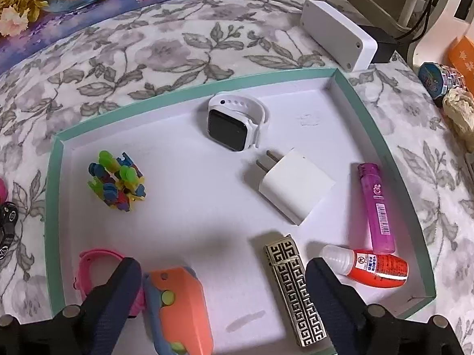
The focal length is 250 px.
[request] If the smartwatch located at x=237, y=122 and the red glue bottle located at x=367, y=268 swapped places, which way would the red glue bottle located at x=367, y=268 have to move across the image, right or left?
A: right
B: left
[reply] B
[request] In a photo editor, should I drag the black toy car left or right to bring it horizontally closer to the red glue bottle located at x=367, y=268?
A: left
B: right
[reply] B
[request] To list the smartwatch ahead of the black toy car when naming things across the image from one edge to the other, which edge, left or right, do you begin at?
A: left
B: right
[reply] B
